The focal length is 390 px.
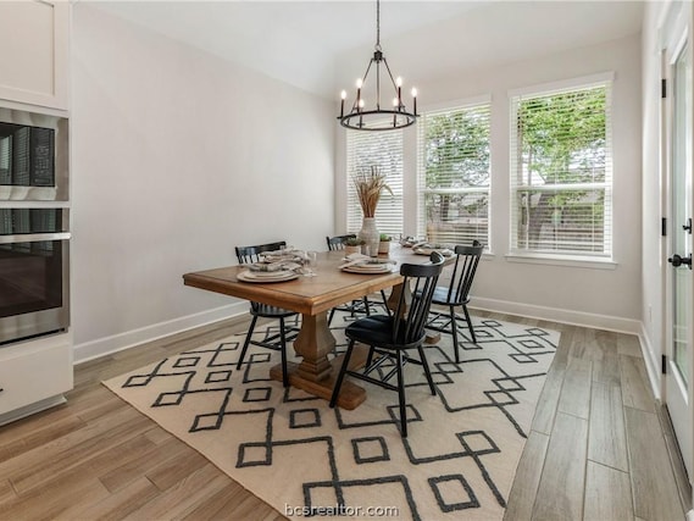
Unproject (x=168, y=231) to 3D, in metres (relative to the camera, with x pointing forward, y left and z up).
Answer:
(3.65, 1.69, 0.28)

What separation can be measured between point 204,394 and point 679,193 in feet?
9.95

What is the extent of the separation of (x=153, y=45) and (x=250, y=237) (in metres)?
2.04

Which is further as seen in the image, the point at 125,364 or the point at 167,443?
the point at 125,364

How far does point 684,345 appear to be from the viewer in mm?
1969

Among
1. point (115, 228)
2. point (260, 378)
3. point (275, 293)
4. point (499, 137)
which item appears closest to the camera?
point (275, 293)

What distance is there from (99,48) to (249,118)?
1.56 meters

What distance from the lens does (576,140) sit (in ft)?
13.1

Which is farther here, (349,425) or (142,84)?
(142,84)

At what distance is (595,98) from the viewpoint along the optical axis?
3864 mm

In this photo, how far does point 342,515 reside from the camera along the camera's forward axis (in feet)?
4.92

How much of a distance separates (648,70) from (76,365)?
5.02m

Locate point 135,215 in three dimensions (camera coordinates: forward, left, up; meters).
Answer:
(3.38, 1.86, 0.40)

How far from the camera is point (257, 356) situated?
307 centimetres

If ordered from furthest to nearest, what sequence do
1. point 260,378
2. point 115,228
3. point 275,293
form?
1. point 115,228
2. point 260,378
3. point 275,293

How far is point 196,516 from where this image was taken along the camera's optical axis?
1498 millimetres

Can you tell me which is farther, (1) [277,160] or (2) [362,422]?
(1) [277,160]

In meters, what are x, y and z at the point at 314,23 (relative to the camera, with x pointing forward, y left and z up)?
(4.39, 0.37, 2.69)

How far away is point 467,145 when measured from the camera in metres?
4.63

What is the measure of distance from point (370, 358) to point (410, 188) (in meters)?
3.11

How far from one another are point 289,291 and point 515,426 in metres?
1.43

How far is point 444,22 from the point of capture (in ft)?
14.1

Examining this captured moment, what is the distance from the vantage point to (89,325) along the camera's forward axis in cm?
310
